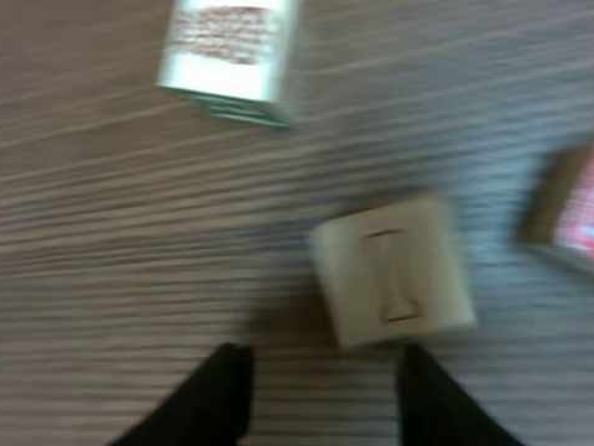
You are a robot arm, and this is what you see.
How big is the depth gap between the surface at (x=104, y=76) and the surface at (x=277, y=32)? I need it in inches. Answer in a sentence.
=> The surface at (x=104, y=76) is farther by 2.0 inches.
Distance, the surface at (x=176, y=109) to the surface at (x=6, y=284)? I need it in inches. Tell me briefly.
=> About 3.9 inches apart.
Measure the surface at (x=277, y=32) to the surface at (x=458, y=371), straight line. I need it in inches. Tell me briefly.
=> roughly 4.1 inches
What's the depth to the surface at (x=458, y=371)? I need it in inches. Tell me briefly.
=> Estimated at 4.5 inches.
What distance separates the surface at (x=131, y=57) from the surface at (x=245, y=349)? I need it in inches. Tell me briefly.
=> Straight line: 4.4 inches.
